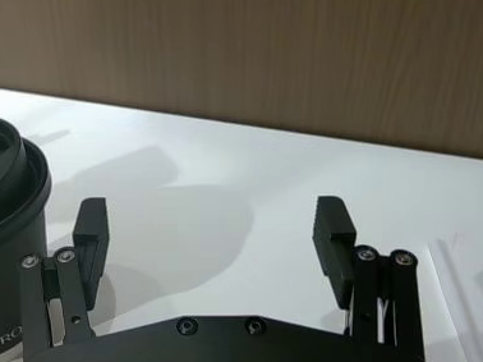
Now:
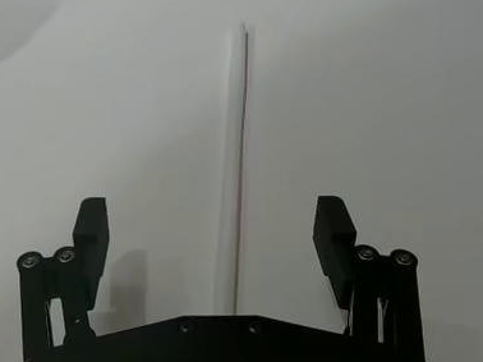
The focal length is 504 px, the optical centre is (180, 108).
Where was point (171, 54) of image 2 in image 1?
hidden
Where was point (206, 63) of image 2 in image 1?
hidden
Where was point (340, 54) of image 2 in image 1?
out of view
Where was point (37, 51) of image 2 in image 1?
[250, 262]
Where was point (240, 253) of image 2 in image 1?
out of view
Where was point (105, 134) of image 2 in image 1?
hidden
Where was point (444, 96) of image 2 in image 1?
out of view
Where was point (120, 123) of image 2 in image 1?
hidden
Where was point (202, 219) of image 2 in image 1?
out of view
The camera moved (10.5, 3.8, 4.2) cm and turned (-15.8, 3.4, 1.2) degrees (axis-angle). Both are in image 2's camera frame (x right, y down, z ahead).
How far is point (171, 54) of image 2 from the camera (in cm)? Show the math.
Same point in image 1: hidden, so can't triangulate
Depth by eye: about 28.1 cm
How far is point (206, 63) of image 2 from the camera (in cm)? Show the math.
Same point in image 1: hidden, so can't triangulate
Depth by eye: about 27.6 cm
